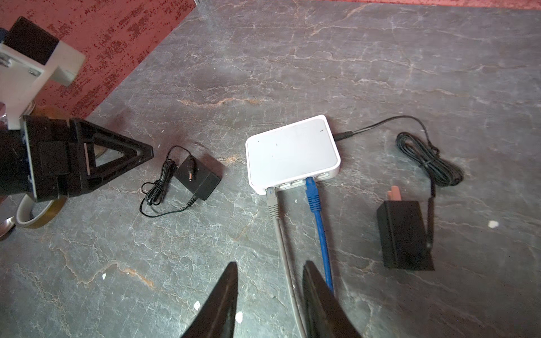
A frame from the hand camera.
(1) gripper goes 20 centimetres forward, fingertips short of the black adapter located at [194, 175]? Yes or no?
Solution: No
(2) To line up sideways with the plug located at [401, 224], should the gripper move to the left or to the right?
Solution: Right
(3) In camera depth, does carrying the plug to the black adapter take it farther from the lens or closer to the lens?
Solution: Farther
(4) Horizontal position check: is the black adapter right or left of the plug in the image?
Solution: Left
